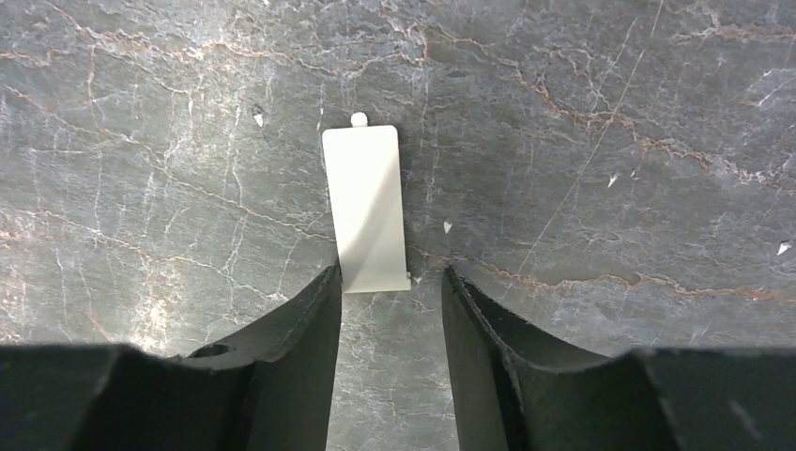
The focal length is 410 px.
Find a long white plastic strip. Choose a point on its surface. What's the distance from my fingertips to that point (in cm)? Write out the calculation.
Where the fingertips would meet: at (391, 272), depth ≈ 15.0 cm
Long white plastic strip: at (360, 147), depth ≈ 13.2 cm
Forward = object depth − fingertip depth = 13.2 − 15.0 = -1.8 cm
Right of the fingertips ≈ -1.0 cm
Down from the fingertips ≈ -4.2 cm
Straight-line distance = √(forward² + right² + down²) = √((-1.8)² + (-1.0)² + (-4.2)²) = 4.7 cm
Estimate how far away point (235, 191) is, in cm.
13.9
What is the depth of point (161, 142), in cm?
13.2
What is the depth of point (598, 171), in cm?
13.5
